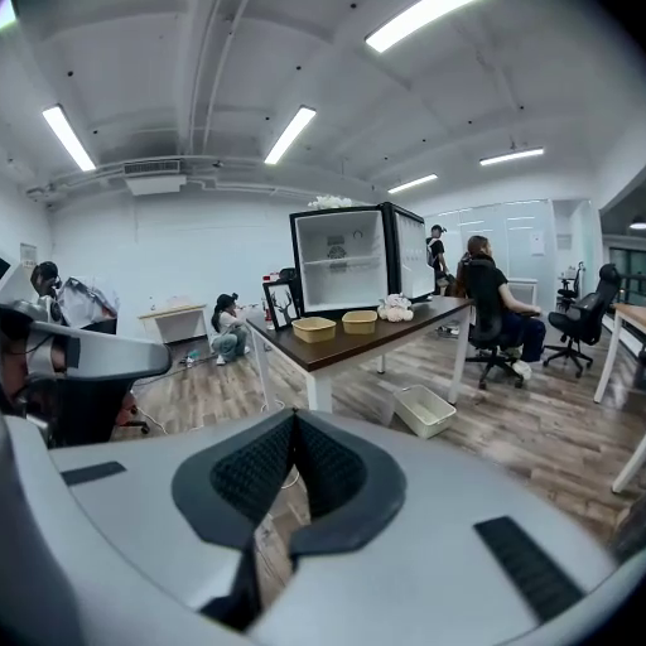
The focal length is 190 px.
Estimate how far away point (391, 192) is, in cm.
447.3
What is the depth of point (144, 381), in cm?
194.2
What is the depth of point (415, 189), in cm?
421.1
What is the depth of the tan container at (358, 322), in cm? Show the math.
True size ~ 10.9 cm
Opposite edges: (342, 322), (375, 322)
Size in pixels = 375 - 342 = 33 px
Distance from the camera = focal length * true size / size in pixels = 190 * 10.9 / 33 = 62.8 cm
